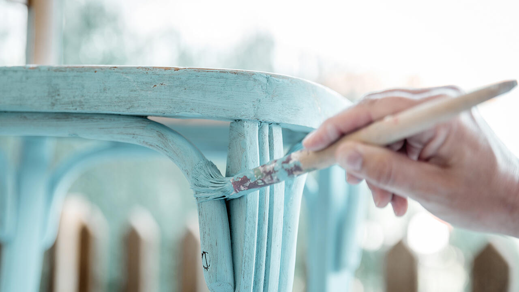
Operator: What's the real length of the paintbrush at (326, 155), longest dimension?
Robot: About 0.195 metres.
